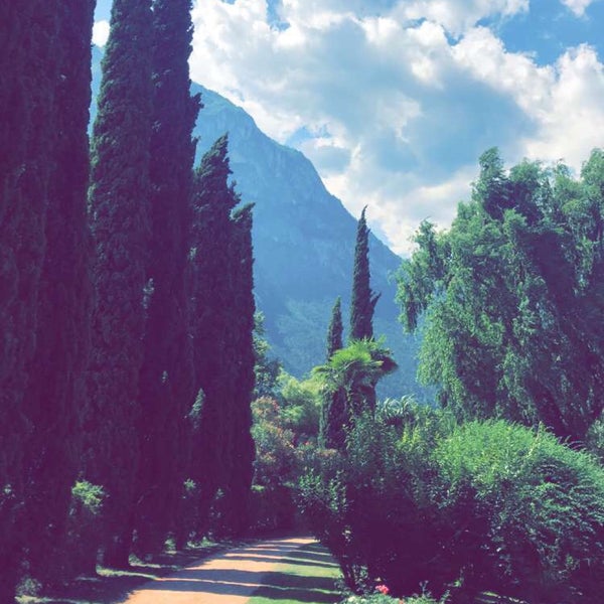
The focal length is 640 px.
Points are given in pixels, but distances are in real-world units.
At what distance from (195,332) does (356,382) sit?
9.52m

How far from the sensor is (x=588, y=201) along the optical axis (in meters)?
25.8

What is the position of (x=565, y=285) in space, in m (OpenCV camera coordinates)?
(10.40, -0.66, 25.16)

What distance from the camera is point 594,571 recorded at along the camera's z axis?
14.6 meters

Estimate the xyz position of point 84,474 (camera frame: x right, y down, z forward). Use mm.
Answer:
(-4803, 3805, 14031)

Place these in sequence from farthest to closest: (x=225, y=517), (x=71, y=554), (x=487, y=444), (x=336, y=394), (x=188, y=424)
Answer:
(x=336, y=394) → (x=225, y=517) → (x=188, y=424) → (x=487, y=444) → (x=71, y=554)

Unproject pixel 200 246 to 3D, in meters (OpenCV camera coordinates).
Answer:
(-3.74, -2.06, 23.53)

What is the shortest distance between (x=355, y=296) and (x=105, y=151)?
24370mm

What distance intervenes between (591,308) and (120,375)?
1811 cm

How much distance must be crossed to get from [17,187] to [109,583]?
25.8 feet

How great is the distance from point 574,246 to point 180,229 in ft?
53.8

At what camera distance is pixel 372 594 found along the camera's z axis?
11.0 metres

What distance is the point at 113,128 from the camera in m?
15.6

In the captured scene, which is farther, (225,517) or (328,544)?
(225,517)

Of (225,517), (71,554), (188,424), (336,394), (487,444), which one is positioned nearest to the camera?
(71,554)

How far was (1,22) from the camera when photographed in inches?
324

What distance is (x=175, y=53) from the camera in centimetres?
1906

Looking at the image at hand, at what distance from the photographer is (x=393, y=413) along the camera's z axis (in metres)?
31.4

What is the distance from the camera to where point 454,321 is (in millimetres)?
27094

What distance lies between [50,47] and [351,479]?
9606 mm

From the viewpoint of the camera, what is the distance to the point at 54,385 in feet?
35.3

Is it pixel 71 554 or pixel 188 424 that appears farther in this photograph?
pixel 188 424

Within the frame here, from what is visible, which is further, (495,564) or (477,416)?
(477,416)
